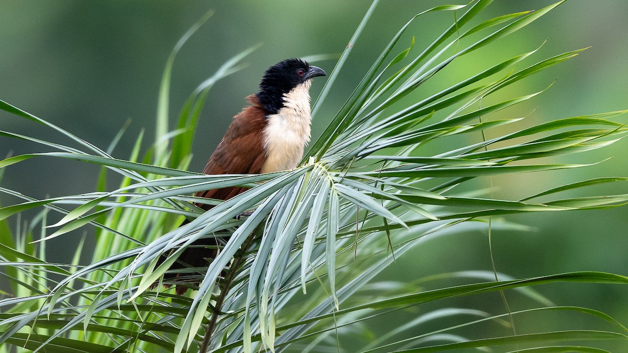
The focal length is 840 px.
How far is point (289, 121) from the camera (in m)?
1.103
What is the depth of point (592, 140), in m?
0.696
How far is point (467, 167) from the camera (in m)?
0.669
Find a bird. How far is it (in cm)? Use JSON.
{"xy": [257, 144], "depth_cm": 105.9}
